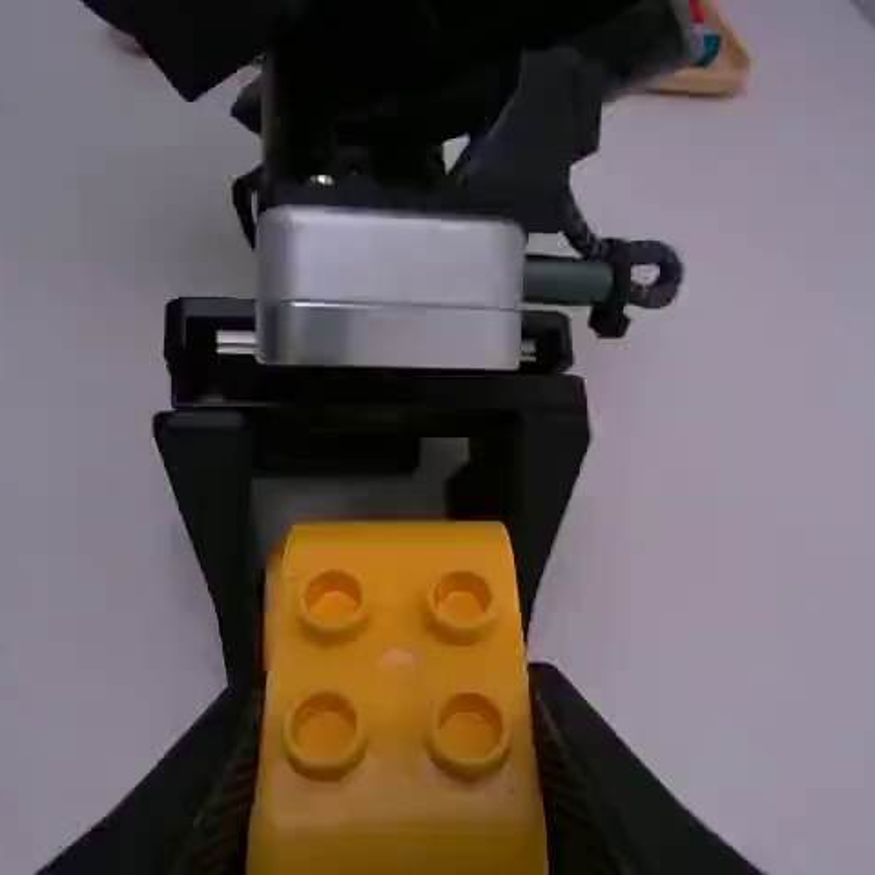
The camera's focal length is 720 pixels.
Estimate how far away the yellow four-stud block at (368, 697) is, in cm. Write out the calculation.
Real span ~ 3.1 cm
Opposite edges: (265, 697), (529, 697)
Span in the image = 529 - 265 = 264 px
Depth = focal length * real span / span in the image = 720 * 3.1 / 264 = 8.5 cm
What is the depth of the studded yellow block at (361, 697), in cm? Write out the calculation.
Real span ~ 3.1 cm
Opposite edges: (265, 697), (529, 697)
Span in the image = 529 - 265 = 264 px
Depth = focal length * real span / span in the image = 720 * 3.1 / 264 = 8.5 cm
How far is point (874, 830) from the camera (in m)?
0.184
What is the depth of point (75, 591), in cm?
20.1
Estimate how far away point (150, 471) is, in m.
0.227
